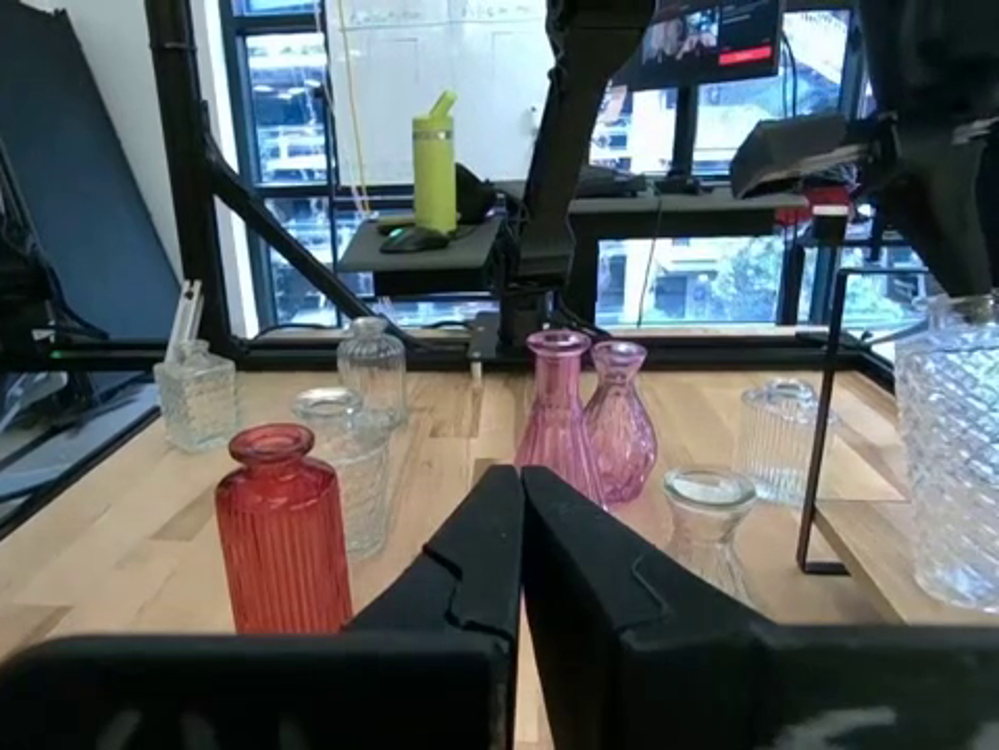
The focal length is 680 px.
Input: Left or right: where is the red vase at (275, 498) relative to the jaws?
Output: Left
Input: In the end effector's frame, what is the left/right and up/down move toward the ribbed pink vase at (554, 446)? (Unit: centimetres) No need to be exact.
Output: Right by 4 centimeters and down by 12 centimeters
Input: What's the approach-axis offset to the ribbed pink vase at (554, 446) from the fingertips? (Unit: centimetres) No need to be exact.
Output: Roughly 25 centimeters
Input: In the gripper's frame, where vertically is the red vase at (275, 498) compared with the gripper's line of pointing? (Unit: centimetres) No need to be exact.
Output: Down by 9 centimeters
